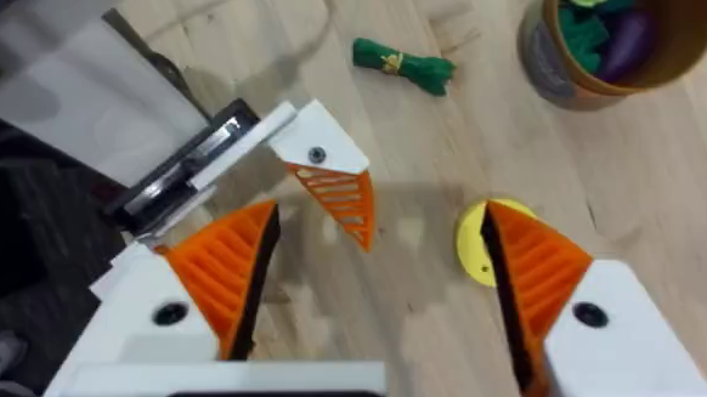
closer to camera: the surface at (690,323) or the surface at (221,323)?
the surface at (221,323)
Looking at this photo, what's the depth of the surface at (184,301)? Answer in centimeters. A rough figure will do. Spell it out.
twelve centimetres
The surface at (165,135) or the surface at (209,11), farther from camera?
the surface at (209,11)
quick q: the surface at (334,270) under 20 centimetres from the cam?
no
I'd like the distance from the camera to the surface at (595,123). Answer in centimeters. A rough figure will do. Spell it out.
forty-five centimetres
